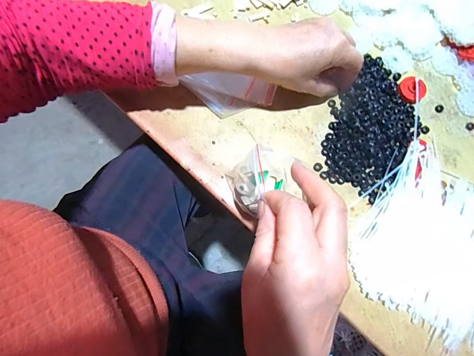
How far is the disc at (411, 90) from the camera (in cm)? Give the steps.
Edge pixels: (397, 90), (426, 90)
Physical span ≈ 3.6 cm
Span in pixels = 426 − 397 = 29 px
Focal length ≈ 280 px
Depth = focal length × physical span / span in pixels = 280 × 3.6 / 29 = 34.8 cm
